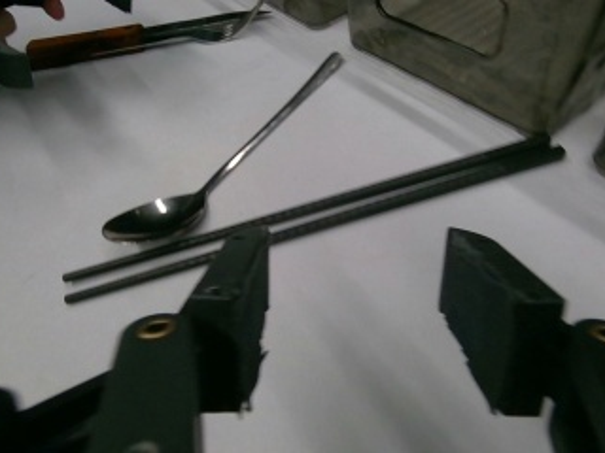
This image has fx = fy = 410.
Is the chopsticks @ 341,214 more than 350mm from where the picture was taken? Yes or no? No
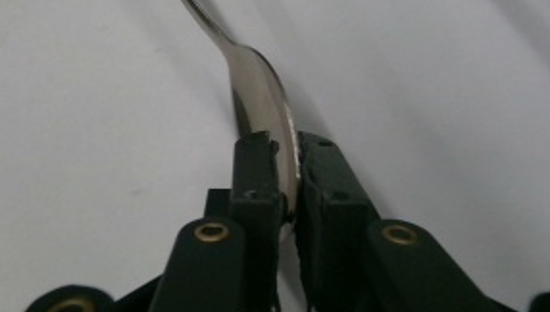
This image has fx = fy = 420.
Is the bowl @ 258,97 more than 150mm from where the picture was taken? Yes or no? No
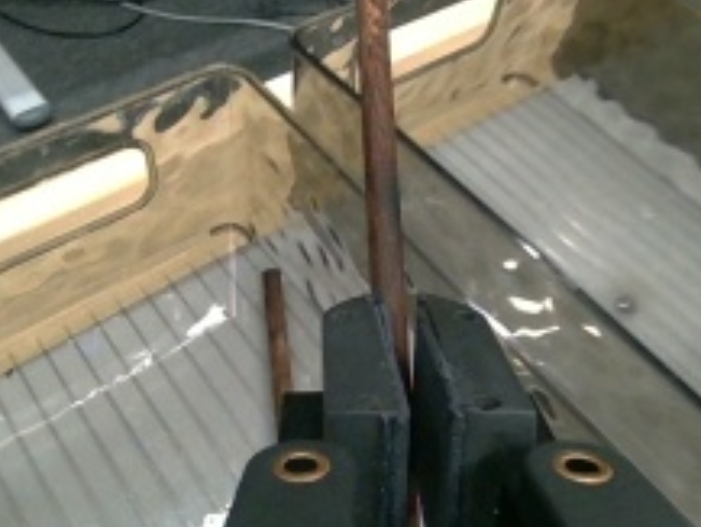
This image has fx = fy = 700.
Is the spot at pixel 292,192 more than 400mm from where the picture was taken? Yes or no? No
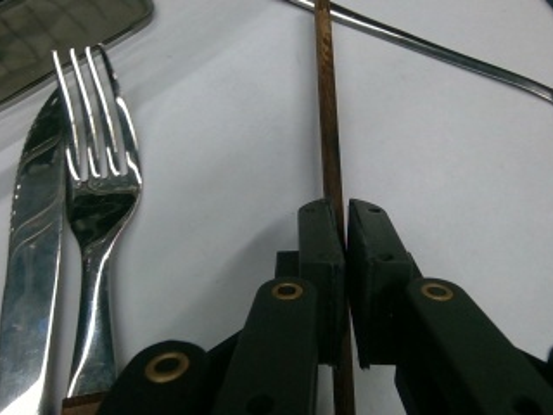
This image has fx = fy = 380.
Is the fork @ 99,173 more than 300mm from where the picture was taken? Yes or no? No
